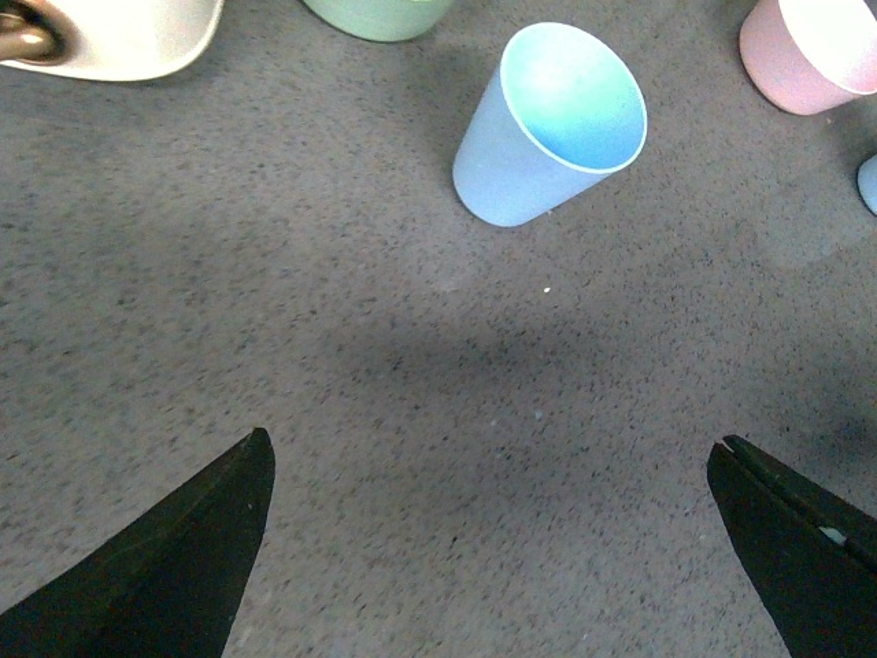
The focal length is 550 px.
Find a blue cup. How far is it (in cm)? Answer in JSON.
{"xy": [558, 122], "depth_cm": 29.2}
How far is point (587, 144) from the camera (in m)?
0.28
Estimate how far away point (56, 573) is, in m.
0.20
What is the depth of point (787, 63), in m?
0.40
